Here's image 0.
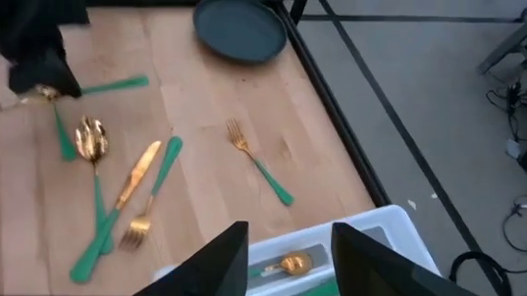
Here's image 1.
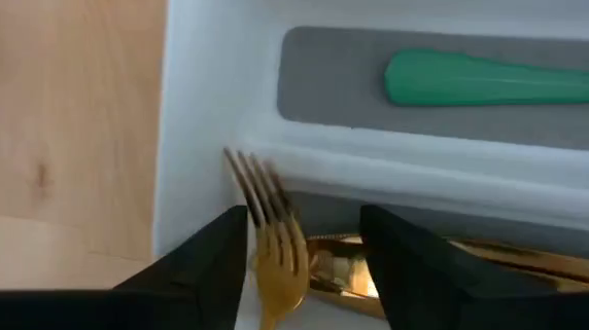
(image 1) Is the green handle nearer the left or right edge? right
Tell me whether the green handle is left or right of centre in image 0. left
